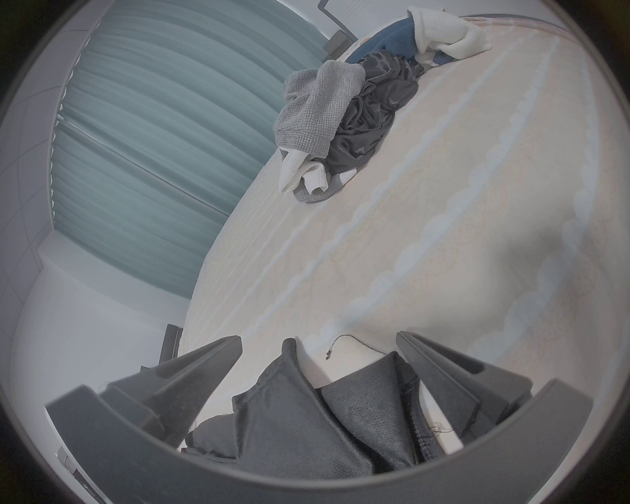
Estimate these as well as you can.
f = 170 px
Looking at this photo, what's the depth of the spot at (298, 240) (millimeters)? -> 241 millimeters.
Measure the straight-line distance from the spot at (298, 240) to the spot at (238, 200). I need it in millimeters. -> 1445 millimeters.
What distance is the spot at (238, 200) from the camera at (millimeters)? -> 1434 millimeters.
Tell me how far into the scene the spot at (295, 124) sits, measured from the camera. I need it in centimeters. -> 16.0 centimeters.
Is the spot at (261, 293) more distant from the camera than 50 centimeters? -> No.
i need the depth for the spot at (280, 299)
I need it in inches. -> 8.3 inches.
